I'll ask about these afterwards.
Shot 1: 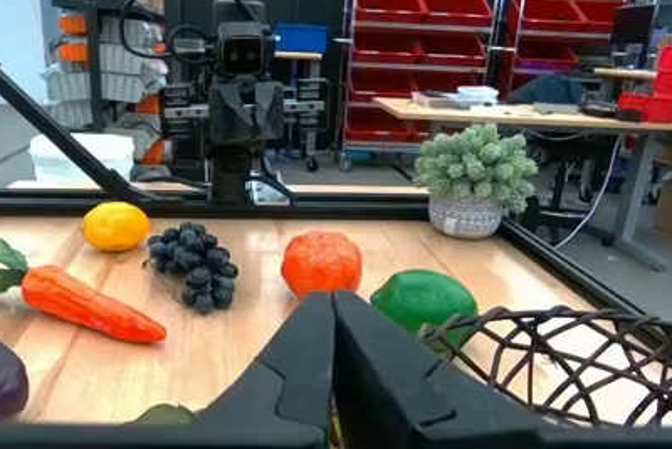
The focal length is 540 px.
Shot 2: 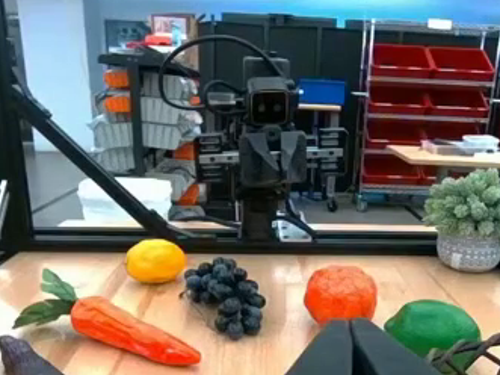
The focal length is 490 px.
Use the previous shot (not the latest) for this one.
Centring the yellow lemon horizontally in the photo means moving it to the right.
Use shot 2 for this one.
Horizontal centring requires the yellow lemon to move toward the right.
